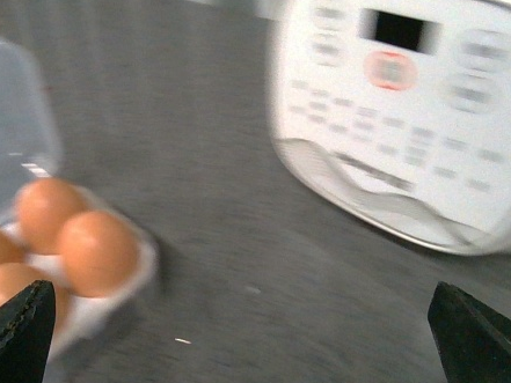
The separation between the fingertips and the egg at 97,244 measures 5 in.
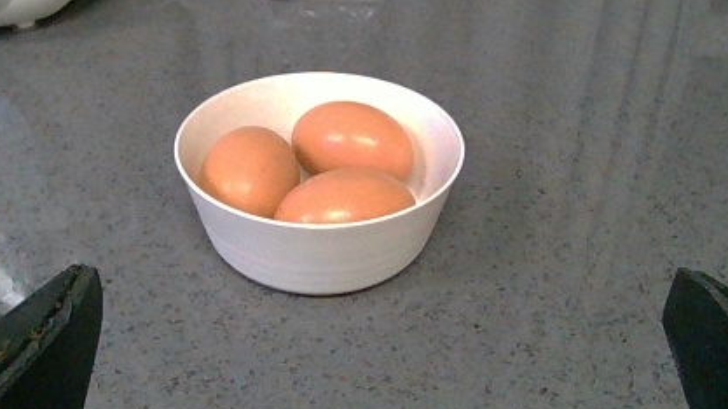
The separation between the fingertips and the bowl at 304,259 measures 6 in.
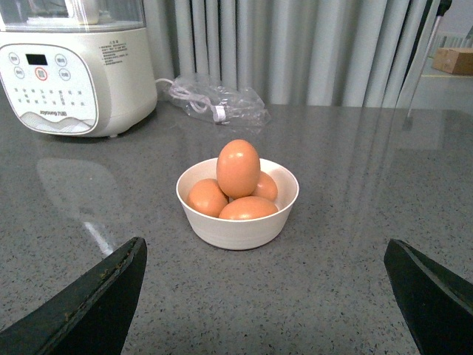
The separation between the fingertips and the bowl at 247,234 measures 6 in.
